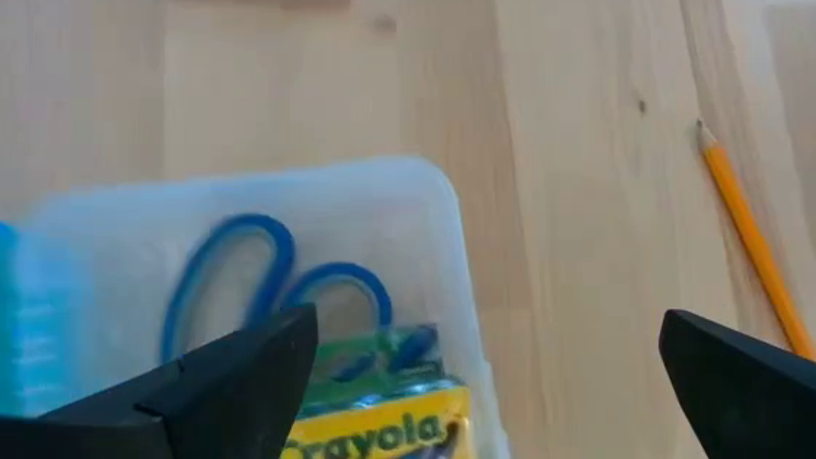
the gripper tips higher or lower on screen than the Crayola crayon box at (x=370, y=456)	Higher
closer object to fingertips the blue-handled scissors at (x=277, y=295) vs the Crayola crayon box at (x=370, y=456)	The Crayola crayon box
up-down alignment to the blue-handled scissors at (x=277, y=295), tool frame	Down by 2.0 cm
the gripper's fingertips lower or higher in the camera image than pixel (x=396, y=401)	Higher
